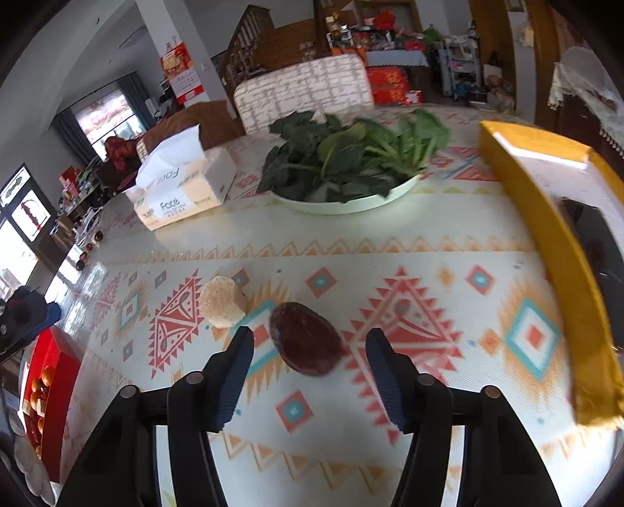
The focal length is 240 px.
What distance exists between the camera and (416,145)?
17.2 cm

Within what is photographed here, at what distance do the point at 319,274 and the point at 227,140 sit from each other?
73.1cm

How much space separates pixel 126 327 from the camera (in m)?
0.20

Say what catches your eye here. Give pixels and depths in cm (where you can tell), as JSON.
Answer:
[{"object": "dark red fruit", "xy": [305, 338], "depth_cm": 11.8}, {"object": "patterned bench", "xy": [429, 241], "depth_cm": 16.2}, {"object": "red tray", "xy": [59, 374]}]

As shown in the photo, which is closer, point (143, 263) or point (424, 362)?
point (424, 362)

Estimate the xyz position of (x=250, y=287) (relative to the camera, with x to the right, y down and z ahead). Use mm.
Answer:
(-45, 14, 185)

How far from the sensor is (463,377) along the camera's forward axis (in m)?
0.10

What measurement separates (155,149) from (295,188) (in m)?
0.23

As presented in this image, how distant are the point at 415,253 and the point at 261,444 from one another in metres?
0.16

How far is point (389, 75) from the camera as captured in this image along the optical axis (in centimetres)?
134.6

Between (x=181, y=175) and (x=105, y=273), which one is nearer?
(x=181, y=175)

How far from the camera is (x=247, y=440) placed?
11.2 cm

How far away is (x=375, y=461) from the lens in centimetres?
8.9

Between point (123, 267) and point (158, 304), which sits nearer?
point (158, 304)

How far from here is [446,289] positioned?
136mm

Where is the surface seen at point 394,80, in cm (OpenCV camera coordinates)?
(68.3, -150.4, 137.5)

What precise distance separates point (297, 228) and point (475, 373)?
0.586ft

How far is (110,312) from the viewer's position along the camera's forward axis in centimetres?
22.9
